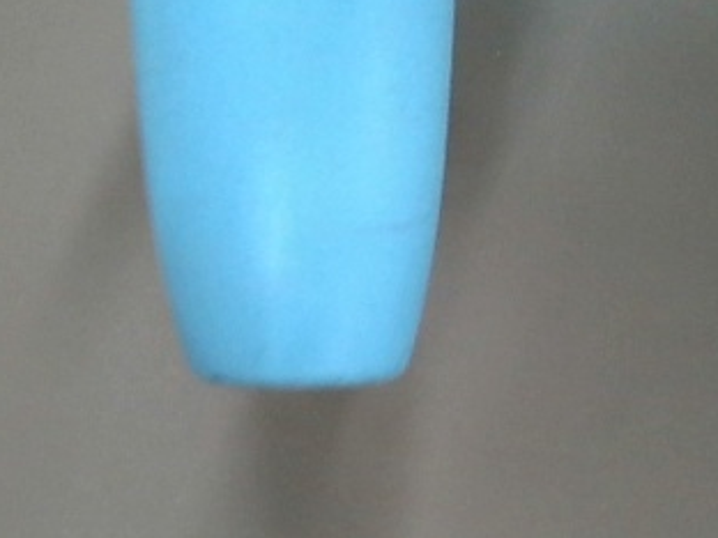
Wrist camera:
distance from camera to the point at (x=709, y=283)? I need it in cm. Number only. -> 50
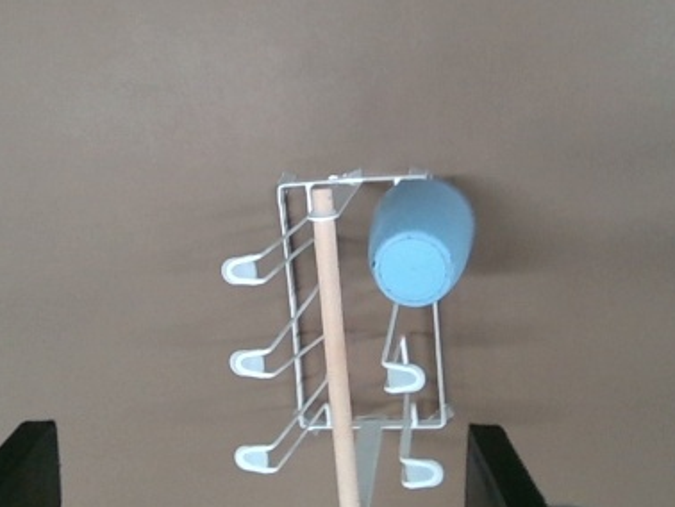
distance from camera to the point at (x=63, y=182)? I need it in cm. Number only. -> 65
